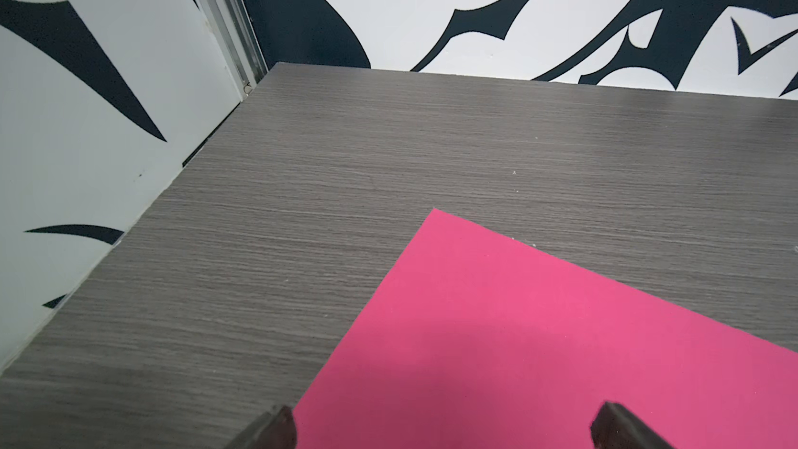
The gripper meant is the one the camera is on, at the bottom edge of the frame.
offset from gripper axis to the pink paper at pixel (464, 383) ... Right: 13 millimetres and down: 44 millimetres
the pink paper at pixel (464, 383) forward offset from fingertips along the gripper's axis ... 52 millimetres
